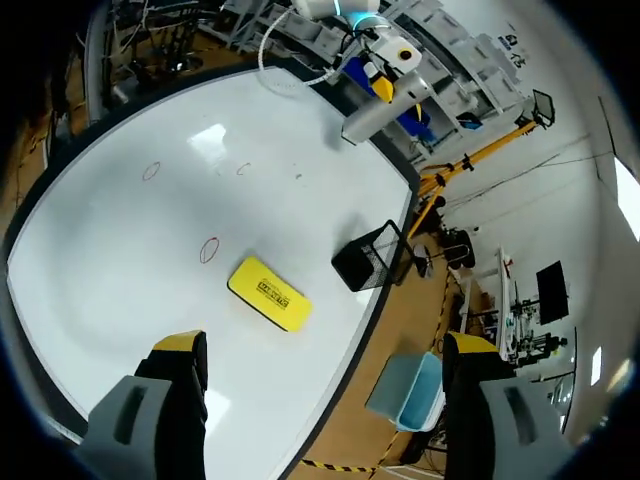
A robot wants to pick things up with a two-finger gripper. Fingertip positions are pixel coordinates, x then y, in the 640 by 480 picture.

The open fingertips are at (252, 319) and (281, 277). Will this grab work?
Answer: Yes

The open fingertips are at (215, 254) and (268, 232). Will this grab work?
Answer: No

